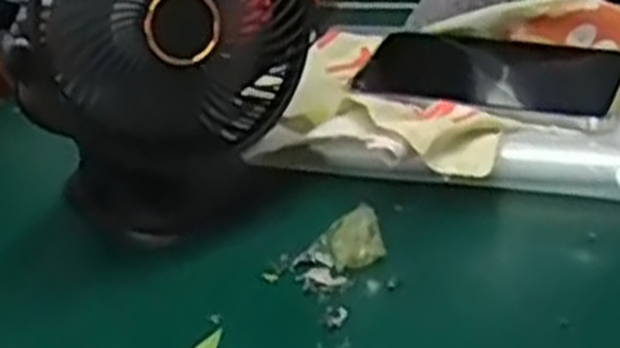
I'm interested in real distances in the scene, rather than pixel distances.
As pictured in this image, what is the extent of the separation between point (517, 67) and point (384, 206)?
16.7cm

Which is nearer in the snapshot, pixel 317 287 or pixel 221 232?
pixel 317 287

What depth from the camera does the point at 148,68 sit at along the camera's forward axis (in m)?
0.535

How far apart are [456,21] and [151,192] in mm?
241

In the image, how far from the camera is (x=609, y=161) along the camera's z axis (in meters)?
0.556

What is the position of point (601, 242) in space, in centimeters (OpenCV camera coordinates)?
(15.6, 3.7, 54.7)

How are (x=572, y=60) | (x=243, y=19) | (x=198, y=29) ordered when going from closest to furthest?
(x=198, y=29), (x=243, y=19), (x=572, y=60)

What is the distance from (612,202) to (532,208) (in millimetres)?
42

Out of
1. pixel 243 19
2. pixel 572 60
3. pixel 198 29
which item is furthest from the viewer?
pixel 572 60

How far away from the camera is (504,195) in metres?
0.556

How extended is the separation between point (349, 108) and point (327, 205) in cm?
5.7

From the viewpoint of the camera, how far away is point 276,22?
54.6cm

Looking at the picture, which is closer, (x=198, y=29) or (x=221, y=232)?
(x=198, y=29)

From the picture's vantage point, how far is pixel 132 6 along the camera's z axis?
0.518 metres

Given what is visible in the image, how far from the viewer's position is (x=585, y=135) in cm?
57.3

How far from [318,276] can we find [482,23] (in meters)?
0.230

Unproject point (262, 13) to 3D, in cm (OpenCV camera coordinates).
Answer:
(-2.7, -8.9, 56.2)

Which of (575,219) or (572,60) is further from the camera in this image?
(572,60)

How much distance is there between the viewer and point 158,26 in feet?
1.640

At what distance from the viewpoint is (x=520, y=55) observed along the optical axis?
665mm

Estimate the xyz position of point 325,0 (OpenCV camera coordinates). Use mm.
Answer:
(14, -149, 871)

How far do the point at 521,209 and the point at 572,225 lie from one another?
2.8 centimetres
